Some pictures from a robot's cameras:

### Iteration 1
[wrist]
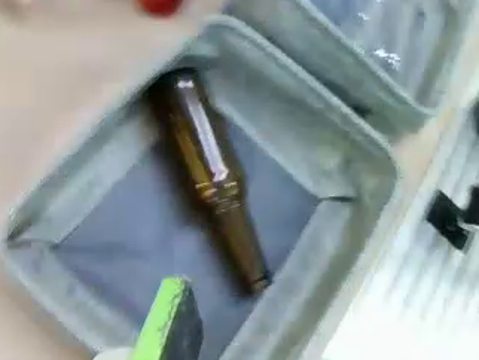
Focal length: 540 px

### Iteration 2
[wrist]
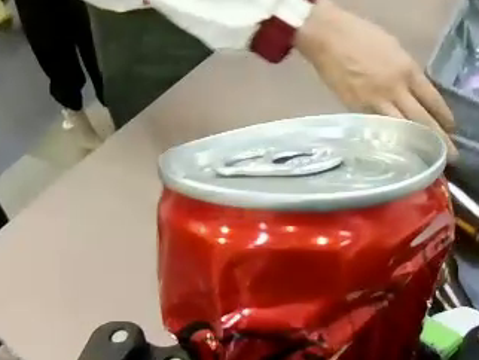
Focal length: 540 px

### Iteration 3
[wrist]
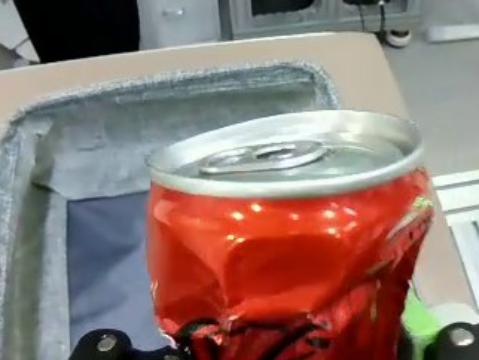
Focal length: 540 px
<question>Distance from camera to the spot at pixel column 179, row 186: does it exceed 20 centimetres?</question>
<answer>nope</answer>
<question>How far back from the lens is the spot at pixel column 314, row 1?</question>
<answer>155.6 centimetres</answer>
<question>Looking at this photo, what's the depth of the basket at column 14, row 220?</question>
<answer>30.8 centimetres</answer>
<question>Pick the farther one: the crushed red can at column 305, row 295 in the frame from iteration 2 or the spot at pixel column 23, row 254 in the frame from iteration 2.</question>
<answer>the spot at pixel column 23, row 254 in the frame from iteration 2</answer>
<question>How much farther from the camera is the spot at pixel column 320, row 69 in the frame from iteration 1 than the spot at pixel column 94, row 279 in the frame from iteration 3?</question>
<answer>14.9 centimetres</answer>
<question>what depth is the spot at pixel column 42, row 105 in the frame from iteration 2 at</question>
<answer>212.4 centimetres</answer>
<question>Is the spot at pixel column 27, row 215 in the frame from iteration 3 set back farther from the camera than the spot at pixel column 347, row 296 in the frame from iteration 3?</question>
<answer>yep</answer>
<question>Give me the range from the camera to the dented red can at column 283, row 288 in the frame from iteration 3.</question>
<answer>10.5 centimetres</answer>
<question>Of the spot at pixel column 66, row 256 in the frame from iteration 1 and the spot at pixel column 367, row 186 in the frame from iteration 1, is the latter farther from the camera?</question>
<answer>yep</answer>
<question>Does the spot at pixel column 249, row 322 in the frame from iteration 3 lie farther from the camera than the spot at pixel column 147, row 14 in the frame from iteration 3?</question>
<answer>nope</answer>
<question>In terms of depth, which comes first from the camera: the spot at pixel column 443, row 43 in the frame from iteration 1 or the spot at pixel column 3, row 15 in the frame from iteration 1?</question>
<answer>the spot at pixel column 3, row 15 in the frame from iteration 1</answer>
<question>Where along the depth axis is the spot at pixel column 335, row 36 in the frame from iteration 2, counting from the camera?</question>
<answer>48.7 centimetres</answer>
